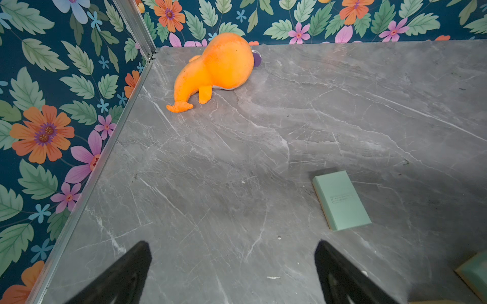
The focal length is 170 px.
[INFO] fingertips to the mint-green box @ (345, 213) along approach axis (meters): 0.127
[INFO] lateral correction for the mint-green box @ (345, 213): right
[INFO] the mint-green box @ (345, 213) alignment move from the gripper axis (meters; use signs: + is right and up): 0.165, -0.103
